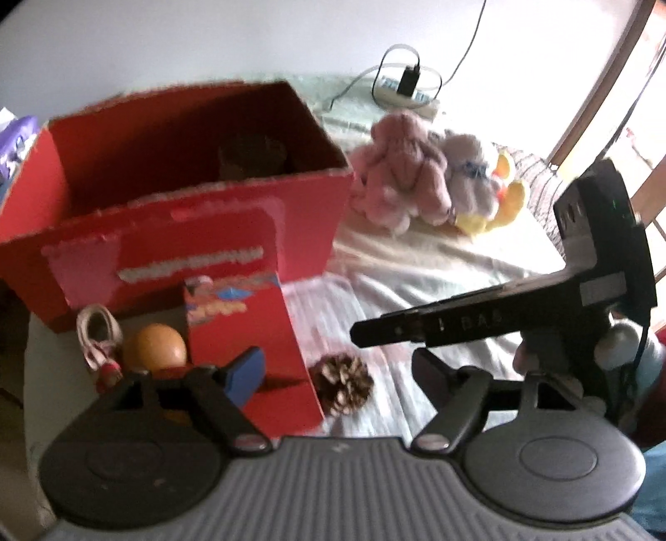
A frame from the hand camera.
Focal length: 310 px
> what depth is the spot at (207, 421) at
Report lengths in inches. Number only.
2.7
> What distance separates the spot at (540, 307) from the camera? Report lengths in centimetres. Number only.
12.6
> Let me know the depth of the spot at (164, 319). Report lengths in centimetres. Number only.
24.4
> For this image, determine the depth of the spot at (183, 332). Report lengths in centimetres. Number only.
24.2
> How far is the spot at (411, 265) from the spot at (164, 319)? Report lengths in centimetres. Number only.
26.9
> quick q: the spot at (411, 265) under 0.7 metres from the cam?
Yes
